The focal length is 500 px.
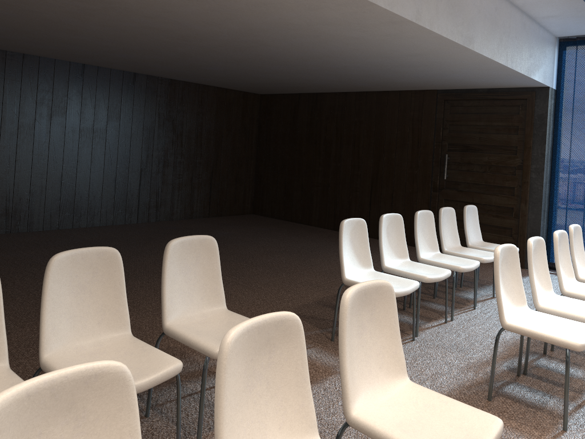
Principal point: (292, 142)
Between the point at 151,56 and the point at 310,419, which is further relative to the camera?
the point at 151,56

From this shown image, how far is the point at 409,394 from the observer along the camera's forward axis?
2.04 m

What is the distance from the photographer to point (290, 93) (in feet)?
31.9

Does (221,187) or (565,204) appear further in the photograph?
(221,187)

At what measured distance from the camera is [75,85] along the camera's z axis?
7.41 metres

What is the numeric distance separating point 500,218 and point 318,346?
435 cm

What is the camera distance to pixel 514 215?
689 cm

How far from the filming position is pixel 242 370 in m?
1.51

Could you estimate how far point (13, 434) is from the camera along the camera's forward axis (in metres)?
1.05

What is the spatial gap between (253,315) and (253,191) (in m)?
6.06

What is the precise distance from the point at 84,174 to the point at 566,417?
6787 millimetres

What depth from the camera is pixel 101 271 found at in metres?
2.42

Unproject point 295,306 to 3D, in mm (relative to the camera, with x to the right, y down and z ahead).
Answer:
(28, 1483, 4517)

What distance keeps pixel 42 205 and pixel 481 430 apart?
6.81m

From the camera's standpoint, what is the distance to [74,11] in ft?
14.0

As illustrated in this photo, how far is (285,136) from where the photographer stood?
9.74 m

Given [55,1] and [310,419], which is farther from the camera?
[55,1]

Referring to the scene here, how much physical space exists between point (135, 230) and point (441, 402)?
6.39 metres

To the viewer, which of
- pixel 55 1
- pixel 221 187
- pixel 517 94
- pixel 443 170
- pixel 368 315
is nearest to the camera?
pixel 368 315

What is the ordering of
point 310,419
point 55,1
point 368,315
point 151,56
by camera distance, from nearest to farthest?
1. point 310,419
2. point 368,315
3. point 55,1
4. point 151,56

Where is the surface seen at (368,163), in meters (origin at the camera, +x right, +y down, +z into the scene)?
(1.29, 0.36, 8.45)

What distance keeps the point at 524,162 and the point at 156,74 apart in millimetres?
5714

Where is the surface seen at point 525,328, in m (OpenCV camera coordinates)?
(1.36, 1.09, 2.93)
